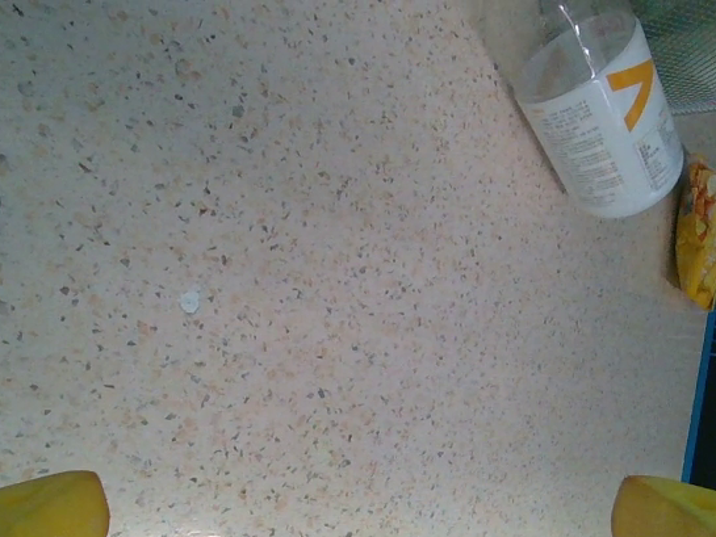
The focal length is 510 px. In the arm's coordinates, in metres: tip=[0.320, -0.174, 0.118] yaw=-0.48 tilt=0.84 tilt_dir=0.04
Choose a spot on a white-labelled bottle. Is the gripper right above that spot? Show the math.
White-labelled bottle: at (602, 125)
Spot straight below the gripper: (139, 394)
Error right in the image: about 0.222 m
Error up in the image: about 0.117 m
Image right, in the arm's axes = (cos(yaw), sin(yaw)) = (cos(-0.48), sin(-0.48)) = (0.887, -0.462)
Image up, in the arm's axes = (-sin(yaw), cos(yaw)) = (0.462, 0.887)
Move = error right * image right + error up * image up = 0.222 * (0.887, -0.462) + 0.117 * (0.462, 0.887) = (0.251, 0.001) m
New position = tip + move = (0.320, -0.174) + (0.251, 0.001) = (0.571, -0.173) m
Length of the move = sqrt(0.251^2 + 0.001^2) = 0.251 m
Lined up (within 0.02 m)? 0.251 >= 0.02, so no
